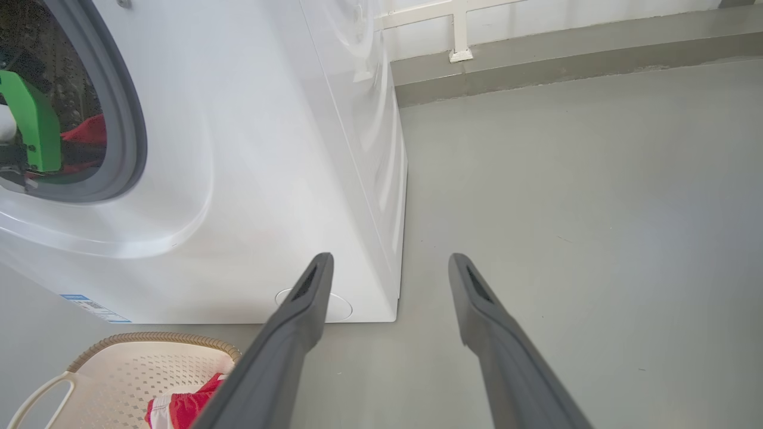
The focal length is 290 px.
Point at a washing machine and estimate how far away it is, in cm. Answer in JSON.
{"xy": [269, 148], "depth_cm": 21.6}
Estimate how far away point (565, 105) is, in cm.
71.0
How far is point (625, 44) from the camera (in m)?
0.730
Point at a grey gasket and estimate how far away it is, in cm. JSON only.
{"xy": [128, 119], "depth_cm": 22.8}
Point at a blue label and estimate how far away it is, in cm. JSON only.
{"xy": [90, 307], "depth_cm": 49.6}
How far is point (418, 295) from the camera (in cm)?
45.4
